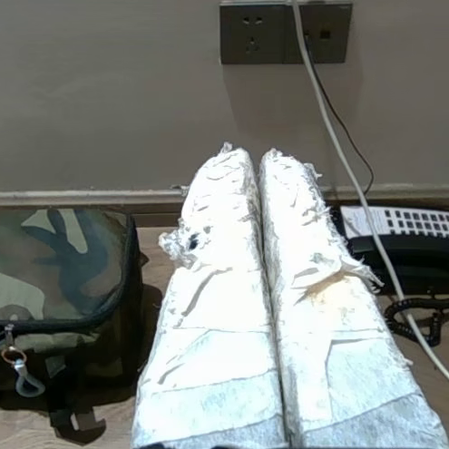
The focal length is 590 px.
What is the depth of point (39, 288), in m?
0.740
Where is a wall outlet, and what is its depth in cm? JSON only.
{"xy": [257, 23], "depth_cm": 78.8}
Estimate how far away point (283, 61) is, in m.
0.826
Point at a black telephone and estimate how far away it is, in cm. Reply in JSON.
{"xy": [442, 263], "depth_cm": 88.6}
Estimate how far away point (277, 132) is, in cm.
91.7
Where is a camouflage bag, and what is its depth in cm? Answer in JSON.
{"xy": [6, 306], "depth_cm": 72.4}
